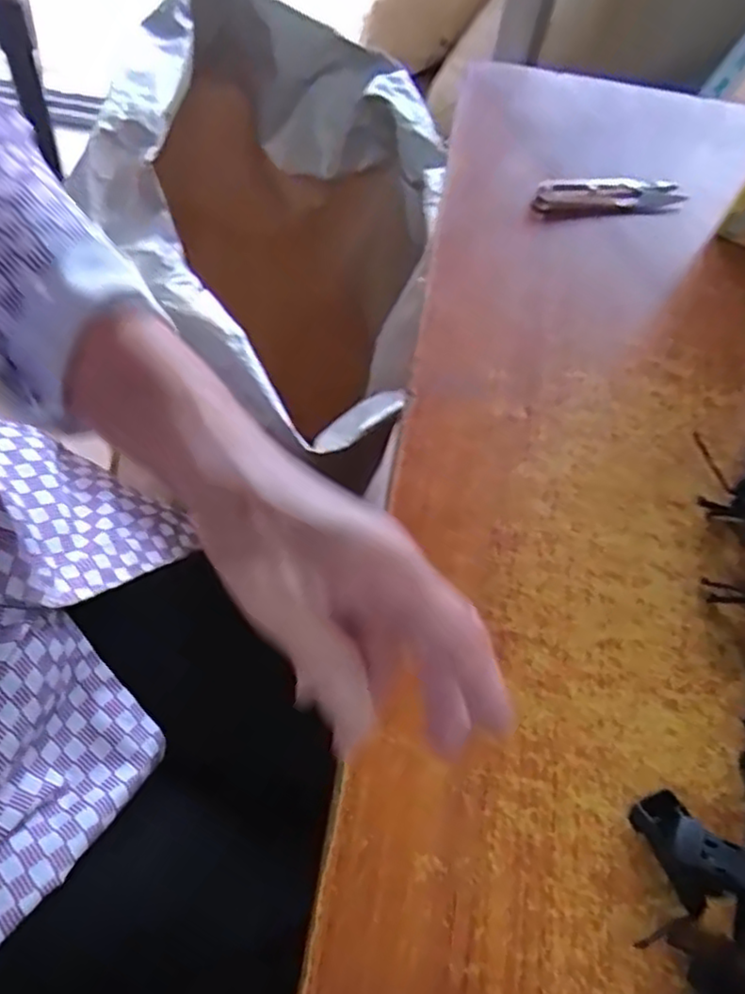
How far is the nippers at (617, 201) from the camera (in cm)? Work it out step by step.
Edge pixels: (530, 202), (685, 197)
True size ≈ 10.4 cm
Size in the image = √((685 - 530)² + (202 - 197)²) = 155 px
Focal length ≈ 680 px
Distance = focal length · true size / size in the image = 680 · 10.4 / 155 = 45.6 cm
